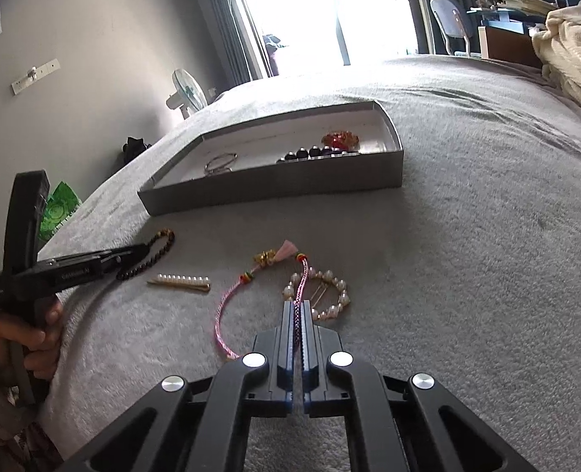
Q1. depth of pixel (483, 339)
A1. That's 9.7 cm.

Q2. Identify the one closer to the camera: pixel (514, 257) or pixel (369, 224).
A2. Pixel (514, 257) sits closer.

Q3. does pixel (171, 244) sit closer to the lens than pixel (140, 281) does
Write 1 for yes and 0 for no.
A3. 0

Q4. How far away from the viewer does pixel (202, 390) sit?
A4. 7.0 cm from the camera.

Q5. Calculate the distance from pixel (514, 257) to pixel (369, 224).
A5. 11.2 cm

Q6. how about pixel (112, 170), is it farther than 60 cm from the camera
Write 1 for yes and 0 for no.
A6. 1

